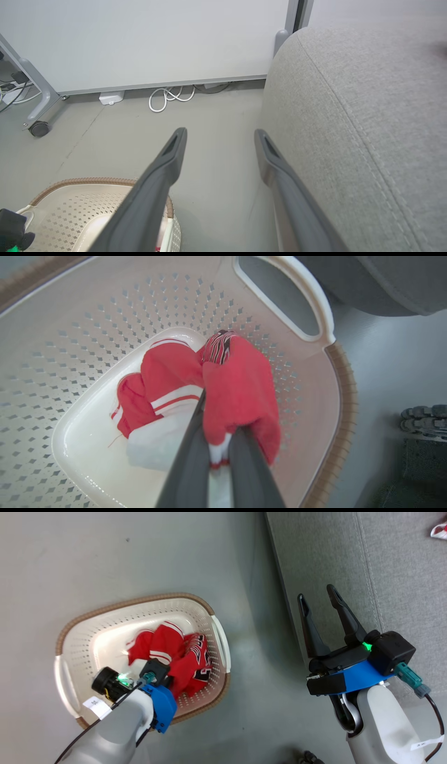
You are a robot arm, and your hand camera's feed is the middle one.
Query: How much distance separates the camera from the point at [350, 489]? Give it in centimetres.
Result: 28.6 centimetres
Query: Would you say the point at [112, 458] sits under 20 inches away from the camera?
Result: Yes
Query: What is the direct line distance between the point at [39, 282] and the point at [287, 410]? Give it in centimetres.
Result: 21.9 centimetres
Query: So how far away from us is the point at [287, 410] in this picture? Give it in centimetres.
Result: 17.0 centimetres
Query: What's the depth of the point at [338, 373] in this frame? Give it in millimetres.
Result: 130 millimetres
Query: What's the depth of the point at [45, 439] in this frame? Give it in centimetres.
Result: 18.4 centimetres
